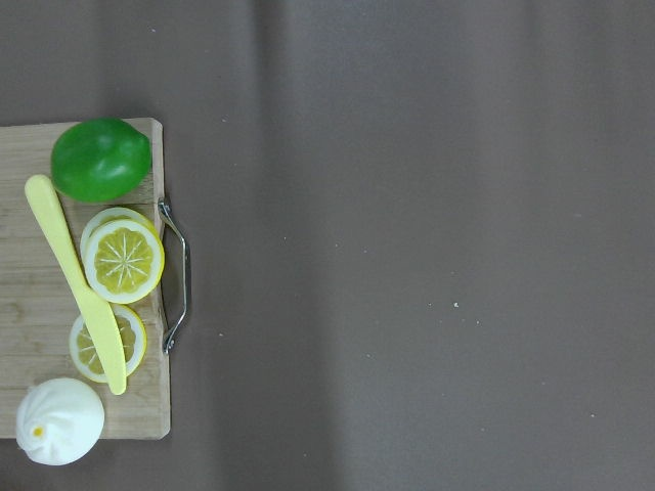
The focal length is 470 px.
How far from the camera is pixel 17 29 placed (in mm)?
381

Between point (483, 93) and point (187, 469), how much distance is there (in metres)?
0.359

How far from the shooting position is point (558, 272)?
341 millimetres

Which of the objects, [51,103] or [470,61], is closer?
[470,61]

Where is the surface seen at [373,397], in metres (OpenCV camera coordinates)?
(0.033, 0.114, 0.350)

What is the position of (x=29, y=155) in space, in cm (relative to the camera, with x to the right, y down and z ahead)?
(-22.9, -6.7, 36.0)

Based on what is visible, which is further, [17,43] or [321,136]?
[17,43]

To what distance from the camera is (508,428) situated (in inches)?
13.44

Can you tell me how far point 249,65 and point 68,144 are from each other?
0.465ft

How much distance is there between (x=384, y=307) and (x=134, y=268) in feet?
0.595

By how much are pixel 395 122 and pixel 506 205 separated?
10.1 centimetres

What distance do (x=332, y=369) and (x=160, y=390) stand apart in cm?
12.7

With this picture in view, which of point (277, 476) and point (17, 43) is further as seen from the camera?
point (17, 43)

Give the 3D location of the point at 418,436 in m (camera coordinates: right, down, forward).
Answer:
(0.065, 0.141, 0.347)

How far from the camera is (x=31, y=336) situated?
0.357 metres

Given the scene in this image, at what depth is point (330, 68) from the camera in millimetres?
358

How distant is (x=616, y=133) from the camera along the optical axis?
339 mm

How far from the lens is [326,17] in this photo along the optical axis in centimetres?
35.9

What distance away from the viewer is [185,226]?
36.5 cm

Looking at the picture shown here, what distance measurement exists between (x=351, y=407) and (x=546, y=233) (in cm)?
19.1

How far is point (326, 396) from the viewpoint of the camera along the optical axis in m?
0.353
